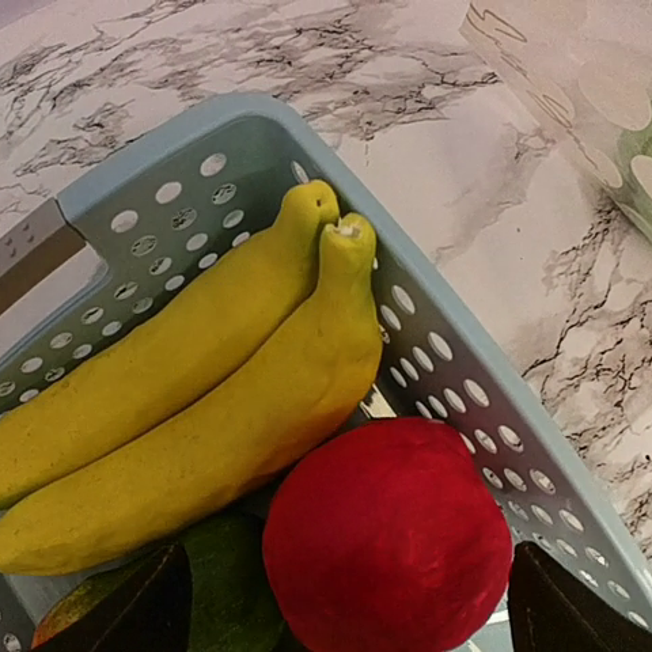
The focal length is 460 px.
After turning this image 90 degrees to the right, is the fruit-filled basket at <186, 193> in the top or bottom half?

top

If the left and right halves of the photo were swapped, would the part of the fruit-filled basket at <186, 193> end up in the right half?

yes

